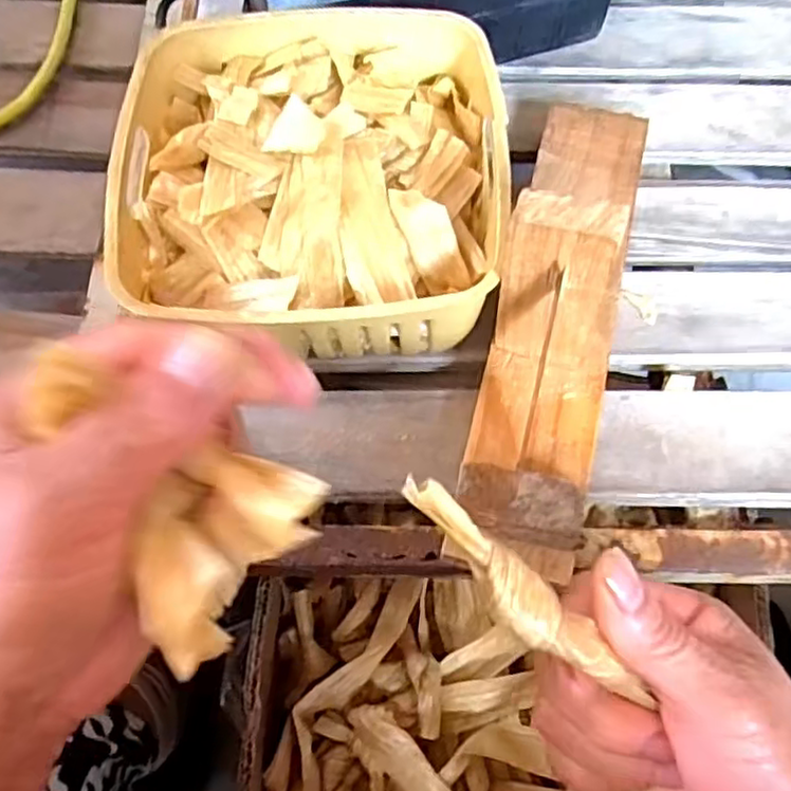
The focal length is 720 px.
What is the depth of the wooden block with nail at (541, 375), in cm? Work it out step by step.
Opposite edges: (605, 110), (520, 554)
Actual size ≈ 21.3 cm
Apparent size = √((605 − 520)² + (554 − 110)²) = 452 px
Depth = focal length × actual size / apparent size = 720 × 21.3 / 452 = 33.9 cm
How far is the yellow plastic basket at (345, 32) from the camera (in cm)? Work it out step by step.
Opposite edges: (106, 183), (510, 183)
Actual size ≈ 21.2 cm
Apparent size = 510 − 106 = 404 px
Depth = focal length × actual size / apparent size = 720 × 21.2 / 404 = 37.8 cm
